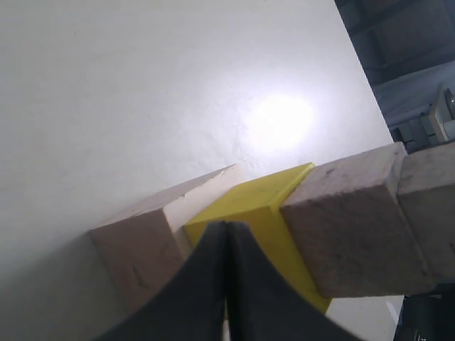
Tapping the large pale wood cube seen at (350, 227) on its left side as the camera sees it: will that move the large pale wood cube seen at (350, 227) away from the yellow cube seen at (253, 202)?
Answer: Yes
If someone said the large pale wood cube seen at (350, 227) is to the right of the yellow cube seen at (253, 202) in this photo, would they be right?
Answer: Yes
